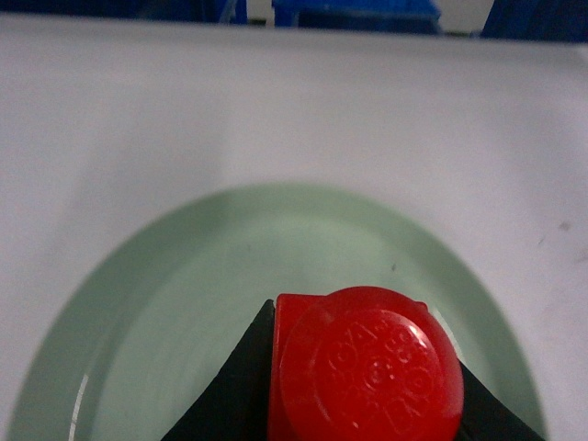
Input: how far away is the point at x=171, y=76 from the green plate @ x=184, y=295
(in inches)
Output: 6.5 inches
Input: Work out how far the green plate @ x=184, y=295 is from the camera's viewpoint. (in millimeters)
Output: 165 millimeters
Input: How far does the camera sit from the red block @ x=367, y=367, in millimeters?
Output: 62 millimeters
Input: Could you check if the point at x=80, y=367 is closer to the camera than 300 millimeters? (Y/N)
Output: Y
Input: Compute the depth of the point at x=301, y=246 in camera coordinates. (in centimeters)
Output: 18.0 centimeters
